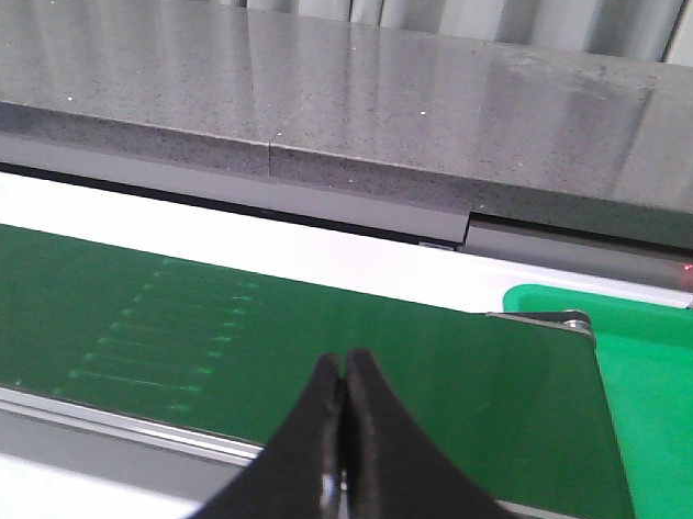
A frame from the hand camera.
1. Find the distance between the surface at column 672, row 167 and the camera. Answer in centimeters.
~60.5 cm
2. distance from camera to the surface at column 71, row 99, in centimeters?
~60.9 cm
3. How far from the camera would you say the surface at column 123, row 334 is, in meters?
~0.364 m
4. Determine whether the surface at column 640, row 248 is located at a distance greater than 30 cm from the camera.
yep
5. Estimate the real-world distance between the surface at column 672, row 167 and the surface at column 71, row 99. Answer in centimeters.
~67.6 cm
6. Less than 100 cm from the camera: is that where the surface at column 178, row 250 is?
yep
